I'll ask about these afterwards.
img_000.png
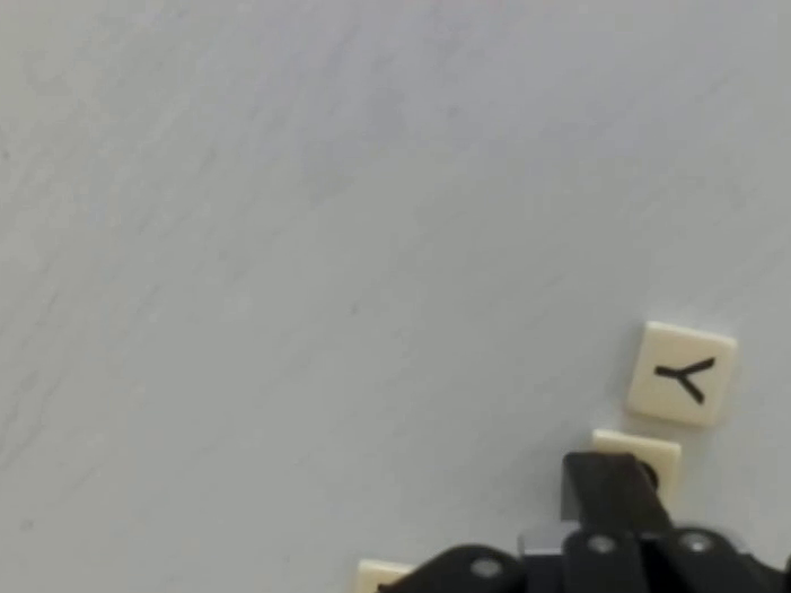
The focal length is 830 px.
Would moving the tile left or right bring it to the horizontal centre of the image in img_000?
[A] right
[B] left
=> [B] left
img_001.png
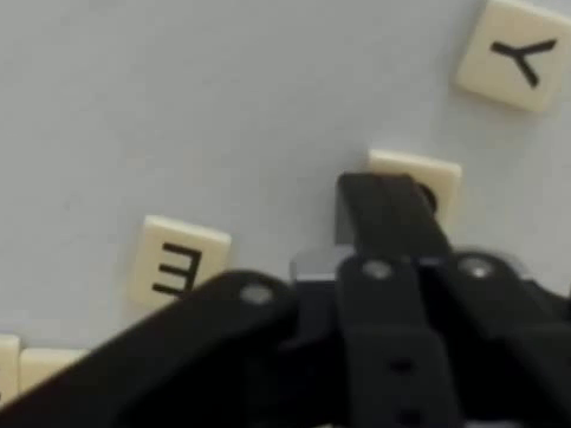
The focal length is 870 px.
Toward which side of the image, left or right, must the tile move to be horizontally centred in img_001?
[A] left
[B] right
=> [A] left
